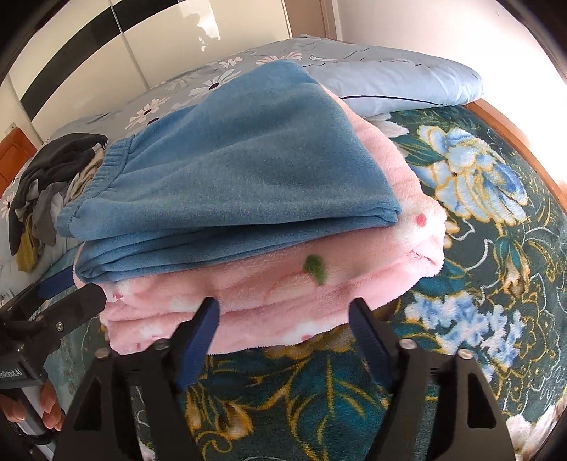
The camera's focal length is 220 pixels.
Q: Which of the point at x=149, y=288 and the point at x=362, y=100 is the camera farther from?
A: point at x=362, y=100
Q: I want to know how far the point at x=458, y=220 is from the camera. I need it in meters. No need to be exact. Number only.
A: 0.16
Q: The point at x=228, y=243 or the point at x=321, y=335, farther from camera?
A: point at x=321, y=335
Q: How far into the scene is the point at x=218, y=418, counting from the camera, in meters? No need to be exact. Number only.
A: 0.12
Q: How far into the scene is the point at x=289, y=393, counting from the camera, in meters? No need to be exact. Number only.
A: 0.13
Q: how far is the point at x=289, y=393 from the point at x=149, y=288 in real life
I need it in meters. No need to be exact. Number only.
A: 0.12
